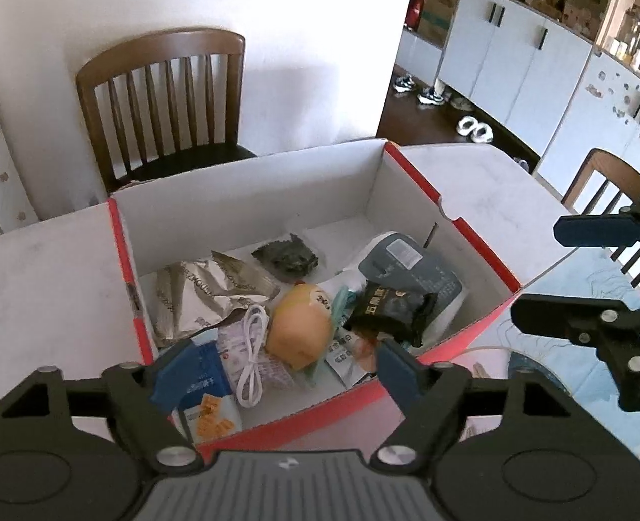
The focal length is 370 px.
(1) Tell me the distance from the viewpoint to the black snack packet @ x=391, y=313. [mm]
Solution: around 299 millimetres
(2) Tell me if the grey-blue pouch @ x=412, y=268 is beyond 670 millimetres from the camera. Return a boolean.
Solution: false
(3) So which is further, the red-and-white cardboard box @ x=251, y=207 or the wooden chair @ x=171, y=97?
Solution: the wooden chair
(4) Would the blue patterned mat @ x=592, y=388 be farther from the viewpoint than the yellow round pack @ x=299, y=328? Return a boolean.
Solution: true
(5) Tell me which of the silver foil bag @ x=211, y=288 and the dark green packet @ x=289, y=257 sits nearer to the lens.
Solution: the silver foil bag
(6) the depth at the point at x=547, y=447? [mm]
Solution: around 57 millimetres
